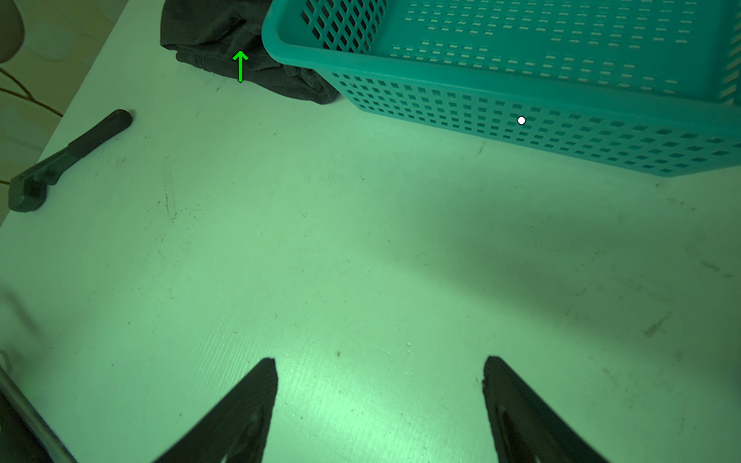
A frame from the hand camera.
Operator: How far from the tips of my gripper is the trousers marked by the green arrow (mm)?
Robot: It measures 365 millimetres.
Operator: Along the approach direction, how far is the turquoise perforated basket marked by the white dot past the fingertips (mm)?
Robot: 125 millimetres or so.
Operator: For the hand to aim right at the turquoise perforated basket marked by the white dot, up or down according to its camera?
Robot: Up, in its own frame.
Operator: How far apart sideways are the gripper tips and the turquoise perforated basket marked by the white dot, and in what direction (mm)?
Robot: 101 millimetres right to line up with the turquoise perforated basket marked by the white dot.
